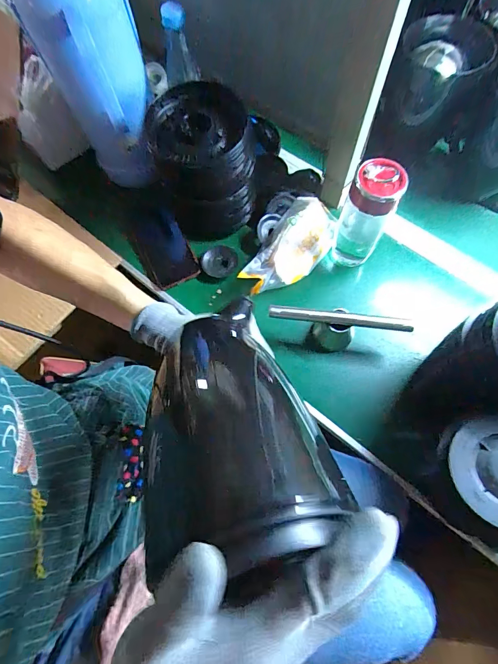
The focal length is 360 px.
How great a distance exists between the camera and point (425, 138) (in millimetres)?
670

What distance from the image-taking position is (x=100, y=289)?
1.135 ft

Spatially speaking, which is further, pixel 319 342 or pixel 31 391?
pixel 319 342

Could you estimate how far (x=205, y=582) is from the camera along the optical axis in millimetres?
150

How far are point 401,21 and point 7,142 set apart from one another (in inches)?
24.36

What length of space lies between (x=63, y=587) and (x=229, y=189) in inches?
19.87

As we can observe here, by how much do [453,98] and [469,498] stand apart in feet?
2.01

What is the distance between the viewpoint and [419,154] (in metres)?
0.70

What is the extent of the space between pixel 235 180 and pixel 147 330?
0.946 ft

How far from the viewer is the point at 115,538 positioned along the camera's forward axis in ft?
1.23

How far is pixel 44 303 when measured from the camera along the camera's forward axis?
55.2 centimetres

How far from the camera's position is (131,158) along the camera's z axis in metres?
0.58

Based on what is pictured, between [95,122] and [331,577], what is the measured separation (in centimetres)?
64.2

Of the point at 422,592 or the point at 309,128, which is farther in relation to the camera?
the point at 309,128

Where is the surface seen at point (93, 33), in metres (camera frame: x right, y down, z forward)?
(-0.180, -0.345, 0.411)

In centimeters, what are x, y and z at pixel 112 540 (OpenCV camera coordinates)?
(-14.3, 21.8, 37.3)

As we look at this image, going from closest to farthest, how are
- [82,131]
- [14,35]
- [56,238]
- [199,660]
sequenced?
[199,660]
[56,238]
[14,35]
[82,131]

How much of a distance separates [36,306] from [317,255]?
45.6cm

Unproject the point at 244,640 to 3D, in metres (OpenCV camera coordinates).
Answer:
(-0.002, 0.148, 0.171)

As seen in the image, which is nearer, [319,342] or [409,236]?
[319,342]

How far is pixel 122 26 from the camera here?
427mm

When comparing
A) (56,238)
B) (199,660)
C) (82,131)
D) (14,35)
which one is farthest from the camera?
(82,131)

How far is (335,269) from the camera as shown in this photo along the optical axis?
0.63 meters
